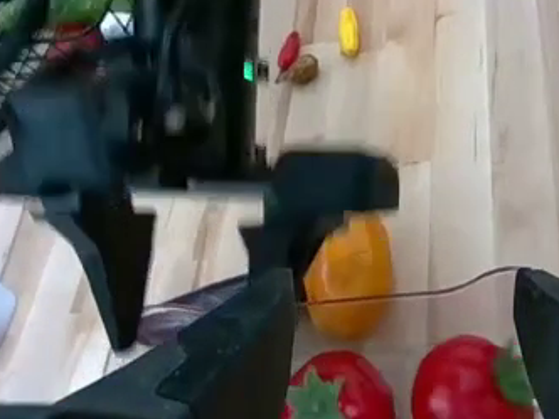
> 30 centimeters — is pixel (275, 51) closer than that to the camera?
No.
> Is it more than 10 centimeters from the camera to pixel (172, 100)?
Yes.
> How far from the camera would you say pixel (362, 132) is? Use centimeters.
45.6 centimeters.
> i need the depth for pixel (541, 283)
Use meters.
0.091 meters.
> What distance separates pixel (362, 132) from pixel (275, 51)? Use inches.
5.7 inches.
